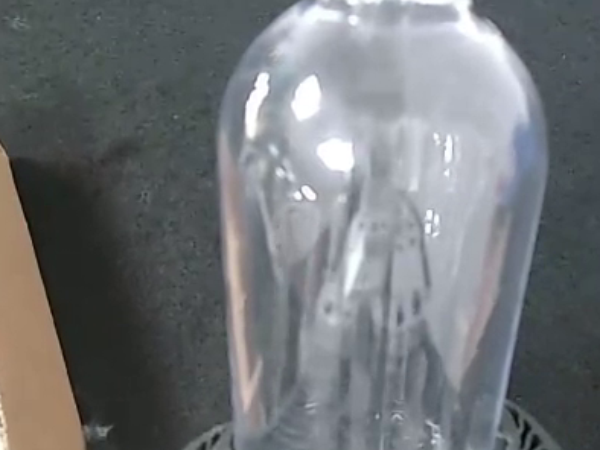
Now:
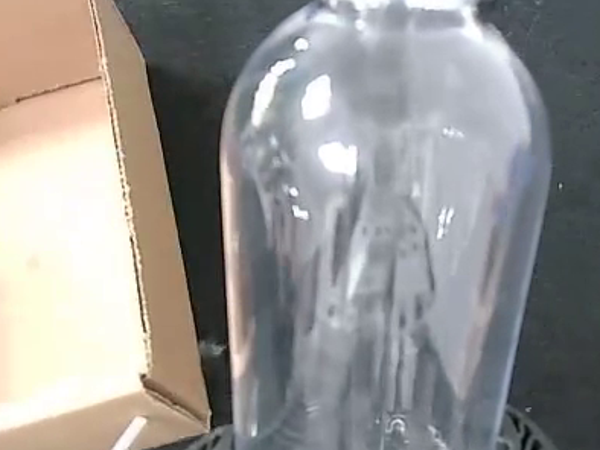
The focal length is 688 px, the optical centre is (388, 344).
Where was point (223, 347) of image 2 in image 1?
[109, 427]
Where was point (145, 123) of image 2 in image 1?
[6, 216]
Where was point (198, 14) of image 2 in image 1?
[59, 103]
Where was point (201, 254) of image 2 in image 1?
[78, 337]
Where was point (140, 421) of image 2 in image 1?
out of view
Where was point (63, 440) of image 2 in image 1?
out of view
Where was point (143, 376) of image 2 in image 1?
out of view
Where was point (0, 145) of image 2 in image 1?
out of view
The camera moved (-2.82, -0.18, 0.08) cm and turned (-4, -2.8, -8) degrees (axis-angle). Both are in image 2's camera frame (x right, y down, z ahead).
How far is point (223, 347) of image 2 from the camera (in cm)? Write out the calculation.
Same point in image 1: (109, 427)
Lens distortion: small
With the camera's turn undone = (109, 427) rotated by (4, 2.8, 8) degrees = (143, 341)
Parallax in x = 143 − 223 = -80 px
Pixels from centre = 143 − 388 = -245 px
Depth = (focal length × move right − pixels from centre × move ahead) ÷ parallax = (688 × (-2.82) − (-245) × 0.08) ÷ (-80) = (-1940.16 − (-19.6)) ÷ (-80) = -1920.56 ÷ (-80) = 24.0 cm
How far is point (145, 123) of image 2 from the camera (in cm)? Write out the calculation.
Same point in image 1: (6, 216)
Lens distortion: small
With the camera's turn undone = (6, 216) rotated by (4, 2.8, 8) degrees = (67, 120)
Parallax in x = 67 − 145 = -78 px
Pixels from centre = 67 − 388 = -321 px
Depth = (focal length × move right − pixels from centre × move ahead) ÷ parallax = (688 × (-2.82) − (-321) × 0.08) ÷ (-78) = (-1940.16 − (-25.68)) ÷ (-78) = -1914.48 ÷ (-78) = 24.5 cm
